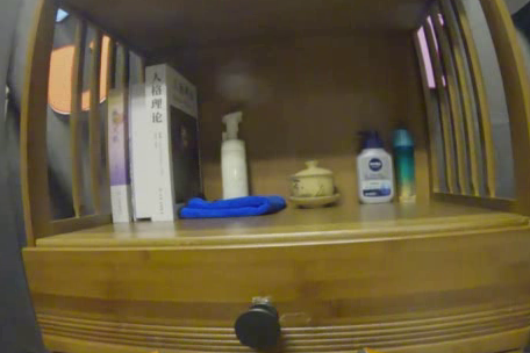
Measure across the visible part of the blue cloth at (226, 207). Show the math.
Physical size: about 16.2 cm
Edges: (181, 208), (285, 206)
Apparent size = sqrt((285 - 181)^2 + (208 - 206)^2) = 104 px
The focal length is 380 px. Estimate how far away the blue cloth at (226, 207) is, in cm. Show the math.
Depth = focal length * physical size / apparent size = 380 * 16.2 / 104 = 59.2 cm
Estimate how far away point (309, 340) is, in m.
0.310
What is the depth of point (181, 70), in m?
0.694
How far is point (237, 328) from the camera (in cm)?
29.4
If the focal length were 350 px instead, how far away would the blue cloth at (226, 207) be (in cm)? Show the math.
Depth = focal length * physical size / apparent size = 350 * 16.2 / 104 = 54.5 cm
